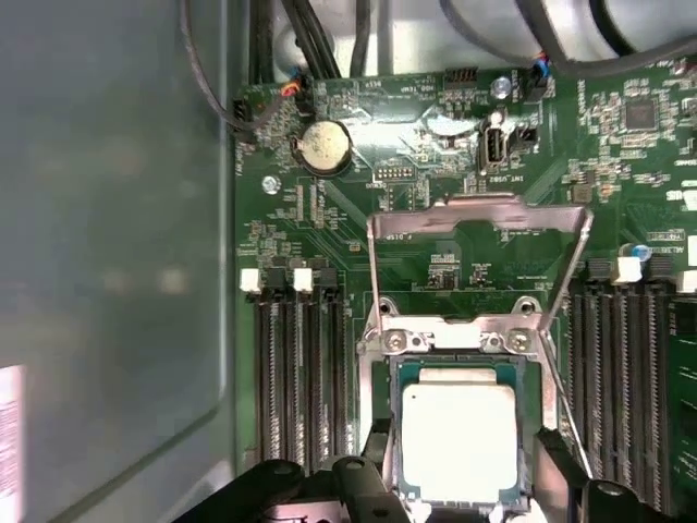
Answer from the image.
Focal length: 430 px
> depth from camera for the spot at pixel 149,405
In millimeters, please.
approximately 124 mm
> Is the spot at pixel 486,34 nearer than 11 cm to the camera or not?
no
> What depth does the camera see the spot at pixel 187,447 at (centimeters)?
approximately 14.5 cm
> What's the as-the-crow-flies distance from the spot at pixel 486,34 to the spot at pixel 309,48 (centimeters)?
approximately 7.7 cm
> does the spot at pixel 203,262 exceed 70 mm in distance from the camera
yes
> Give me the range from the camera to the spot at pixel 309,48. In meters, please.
approximately 0.190 m
